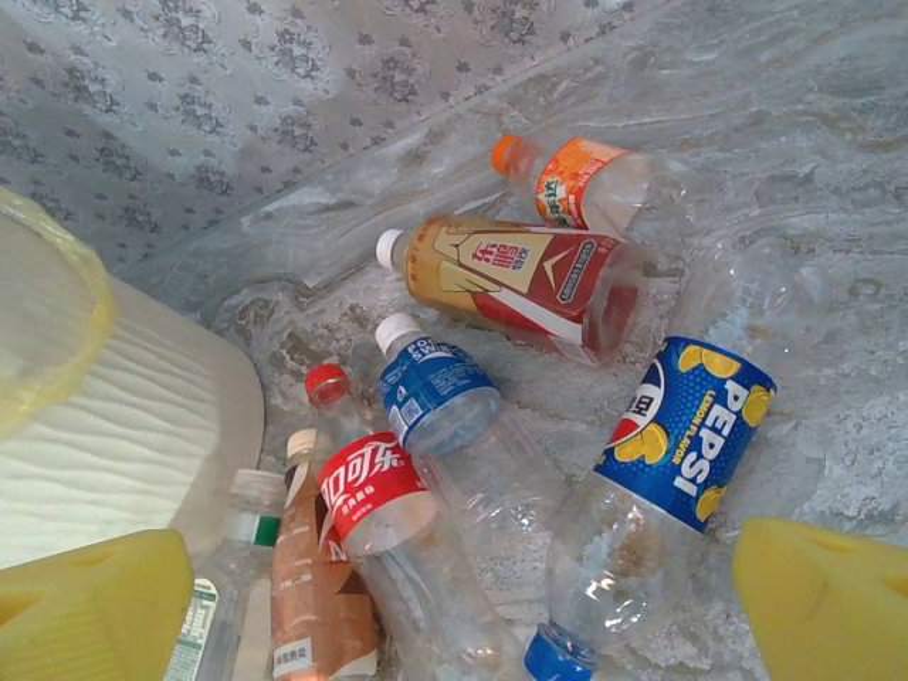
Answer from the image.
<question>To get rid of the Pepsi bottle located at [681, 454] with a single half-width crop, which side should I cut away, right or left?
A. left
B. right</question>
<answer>B</answer>
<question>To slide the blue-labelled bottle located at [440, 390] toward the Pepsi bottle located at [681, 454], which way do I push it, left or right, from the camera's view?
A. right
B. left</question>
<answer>A</answer>
